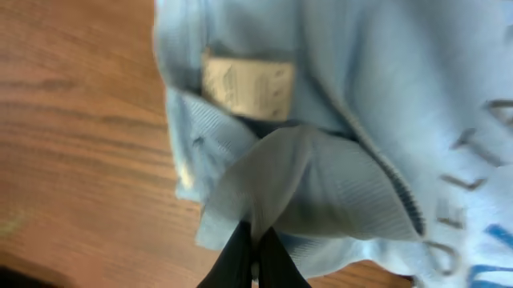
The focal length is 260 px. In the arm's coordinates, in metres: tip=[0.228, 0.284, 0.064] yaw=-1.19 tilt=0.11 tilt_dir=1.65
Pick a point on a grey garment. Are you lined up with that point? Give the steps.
Grey garment: at (403, 61)
Going straight down, the gripper lands at: (267, 155)
Gap right in the image ≈ 0.061 m
Gap up in the image ≈ 0.058 m
Image right, in the arm's axes = (cos(yaw), sin(yaw)) = (cos(-1.19), sin(-1.19)) = (0.372, -0.928)
Image up, in the arm's axes = (-sin(yaw), cos(yaw)) = (0.928, 0.372)
Move = gap right × image right + gap up × image up = 0.061 × (0.372, -0.928) + 0.058 × (0.928, 0.372) = (0.077, -0.035) m
Goal = tip + move = (0.228, 0.284) + (0.077, -0.035) = (0.305, 0.249) m
Distance to move = √(0.077² + (-0.035)²) = 0.085 m
Lined up (within 0.02 m)? 0.085 ≥ 0.02, so no
